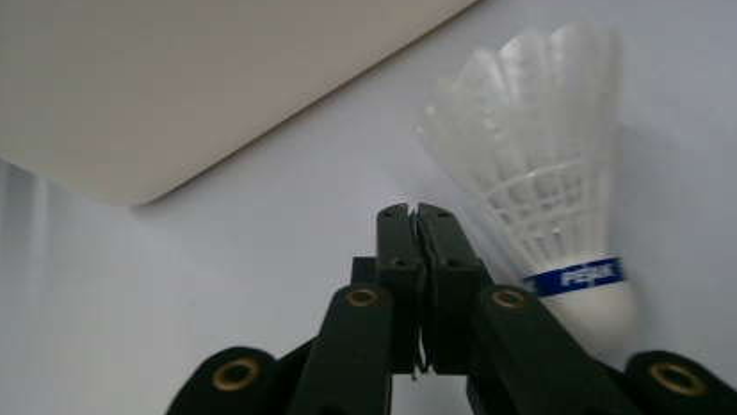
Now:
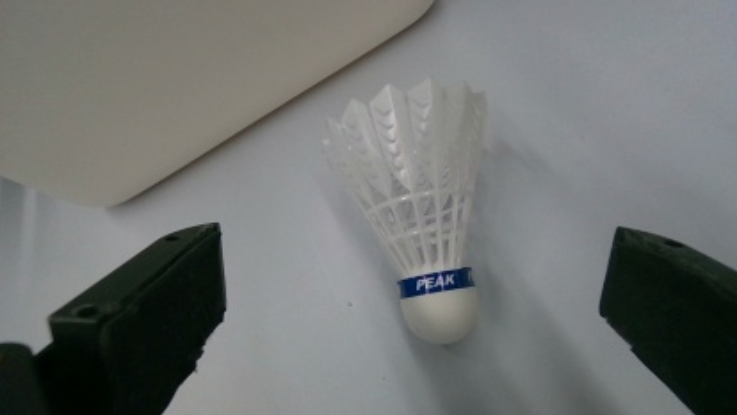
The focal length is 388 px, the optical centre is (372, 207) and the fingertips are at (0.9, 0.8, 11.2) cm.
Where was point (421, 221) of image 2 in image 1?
[564, 199]
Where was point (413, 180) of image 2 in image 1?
[557, 146]
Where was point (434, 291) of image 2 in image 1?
[584, 287]
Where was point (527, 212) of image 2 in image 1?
[659, 195]
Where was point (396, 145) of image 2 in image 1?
[534, 103]
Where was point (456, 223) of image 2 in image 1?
[602, 201]
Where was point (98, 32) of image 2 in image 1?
out of view
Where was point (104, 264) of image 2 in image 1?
[131, 271]
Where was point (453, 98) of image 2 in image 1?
[600, 43]
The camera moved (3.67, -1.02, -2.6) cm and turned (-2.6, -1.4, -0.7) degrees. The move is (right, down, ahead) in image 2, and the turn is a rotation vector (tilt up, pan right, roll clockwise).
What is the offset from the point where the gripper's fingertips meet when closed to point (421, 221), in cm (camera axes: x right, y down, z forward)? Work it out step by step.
Same point in image 1: (564, 199)
Lens distortion: small
Corrected for the turn = (564, 199) rotated by (2.6, 1.4, 0.7) degrees = (577, 184)
Parallax in x = 577 - 421 = 156 px
Pixels from centre = 577 - 372 = 205 px
Depth = (focal length · move right - pixels from centre · move ahead) / parallax = (388 · 3.67 - 205 · (-2.6)) / 156 = (1423.96 - (-533)) / 156 = 1956.96 / 156 = 12.5 cm
Right of the camera = (x - centre x) · depth / focal length = (421 - 372) · 12.5 / 388 = 1.6 cm
Down from the camera = (y - centre y) · depth / focal length = (221 - 207) · 12.5 / 388 = 0.5 cm
Offset = (right, down, depth) - fingertips = (1.6, 0.5, 12.5) - (0.9, 0.8, 11.2) = (0.7, -0.3, 1.3) cm
Between the fingers? maybe
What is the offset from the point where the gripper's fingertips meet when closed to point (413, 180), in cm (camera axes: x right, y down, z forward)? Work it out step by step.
Same point in image 1: (557, 146)
Lens distortion: small
Corrected for the turn = (557, 146) rotated by (2.6, 1.4, 0.7) degrees = (571, 129)
Parallax in x = 571 - 413 = 158 px
Pixels from centre = 571 - 372 = 199 px
Depth = (focal length · move right - pixels from centre · move ahead) / parallax = (388 · 3.67 - 199 · (-2.6)) / 158 = (1423.96 - (-517.4)) / 158 = 1941.36 / 158 = 12.3 cm
Right of the camera = (x - centre x) · depth / focal length = (413 - 372) · 12.3 / 388 = 1.3 cm
Down from the camera = (y - centre y) · depth / focal length = (180 - 207) · 12.3 / 388 = -0.9 cm
Offset = (right, down, depth) - fingertips = (1.3, -0.9, 12.3) - (0.9, 0.8, 11.2) = (0.4, -1.7, 1.1) cm
Between the fingers? no
